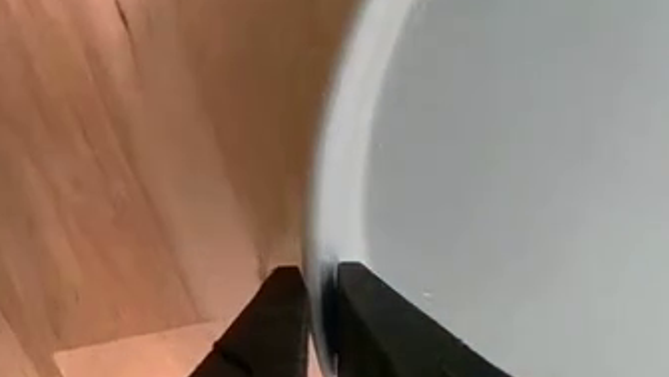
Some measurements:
How far back from the lens is the spot at pixel (24, 248)?
A) 0.32m B) 0.19m C) 0.52m D) 0.12m
Answer: D) 0.12m
Checking: how far is the spot at pixel (110, 118) from my camera right now?
A) 0.02m B) 0.05m C) 0.11m D) 0.01m
Answer: C) 0.11m
Of the two, the spot at pixel (370, 92) and the spot at pixel (596, 362), which one is farther back?
A) the spot at pixel (370, 92) B) the spot at pixel (596, 362)
Answer: B) the spot at pixel (596, 362)
Measure how far the spot at pixel (170, 198) and the pale teal round matte plate at (606, 104) are from each other.
A) 0.03m B) 0.05m C) 0.08m D) 0.13m
Answer: C) 0.08m
Report the depth value at the spot at pixel (502, 150).
A) 0.46m B) 0.12m C) 0.23m D) 0.93m
Answer: B) 0.12m
I'm wondering how far the spot at pixel (370, 92) is from the spot at pixel (110, 118).
A) 0.04m B) 0.13m C) 0.08m D) 0.23m
Answer: A) 0.04m
What is the distance between the camera and the pale teal round matte plate at (606, 104)?
A) 0.03m B) 0.07m C) 0.05m D) 0.12m
Answer: D) 0.12m
